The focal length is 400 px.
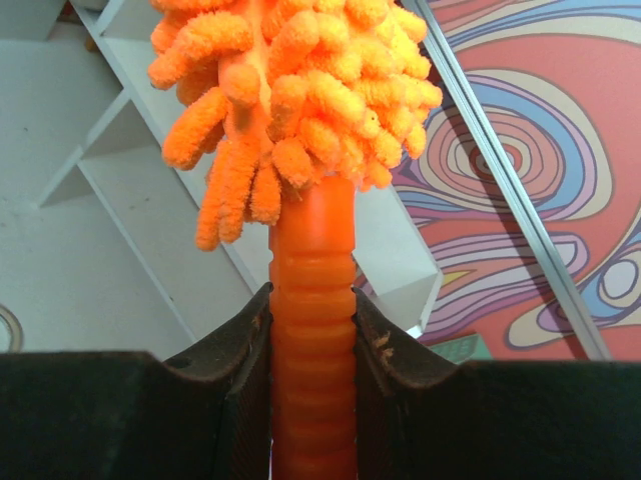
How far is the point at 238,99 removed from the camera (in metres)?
0.088

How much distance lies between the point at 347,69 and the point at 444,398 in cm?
7.4

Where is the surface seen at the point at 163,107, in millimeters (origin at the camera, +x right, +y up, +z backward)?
(-149, 131, -377)

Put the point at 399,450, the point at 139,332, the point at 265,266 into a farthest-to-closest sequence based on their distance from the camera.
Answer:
the point at 139,332
the point at 265,266
the point at 399,450

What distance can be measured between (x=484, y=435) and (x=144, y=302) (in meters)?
0.585

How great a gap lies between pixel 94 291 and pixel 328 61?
0.520 meters

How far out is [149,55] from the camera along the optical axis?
0.390 metres

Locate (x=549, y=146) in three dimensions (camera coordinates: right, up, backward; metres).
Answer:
(0.354, 0.151, -0.606)

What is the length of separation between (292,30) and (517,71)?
630mm

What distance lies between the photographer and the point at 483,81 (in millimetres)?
615

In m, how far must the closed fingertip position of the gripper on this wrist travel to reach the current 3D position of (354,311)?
0.042

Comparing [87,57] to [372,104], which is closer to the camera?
[372,104]

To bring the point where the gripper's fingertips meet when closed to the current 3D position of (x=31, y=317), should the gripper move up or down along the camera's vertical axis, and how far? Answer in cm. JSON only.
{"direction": "down", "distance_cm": 6.5}

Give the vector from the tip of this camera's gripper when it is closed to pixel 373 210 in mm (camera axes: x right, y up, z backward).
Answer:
(62, 56, -299)

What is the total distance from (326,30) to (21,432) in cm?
8.5

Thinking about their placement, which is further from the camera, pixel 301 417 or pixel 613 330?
pixel 613 330

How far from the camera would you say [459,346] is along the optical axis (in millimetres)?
723

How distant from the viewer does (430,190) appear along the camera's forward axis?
708 millimetres

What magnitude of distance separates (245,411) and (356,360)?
0.039m

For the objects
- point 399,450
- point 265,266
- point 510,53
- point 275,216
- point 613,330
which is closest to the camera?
point 399,450

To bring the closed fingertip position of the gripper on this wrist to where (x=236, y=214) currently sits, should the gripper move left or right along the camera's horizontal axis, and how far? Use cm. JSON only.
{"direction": "left", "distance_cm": 1.8}

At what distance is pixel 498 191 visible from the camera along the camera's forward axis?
2.152ft

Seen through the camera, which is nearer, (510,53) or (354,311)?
(354,311)

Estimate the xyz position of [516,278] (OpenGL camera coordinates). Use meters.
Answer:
(0.342, -0.060, -0.686)

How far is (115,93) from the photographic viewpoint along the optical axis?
660mm

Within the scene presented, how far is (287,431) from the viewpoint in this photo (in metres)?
0.105

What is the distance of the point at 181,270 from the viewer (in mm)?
471
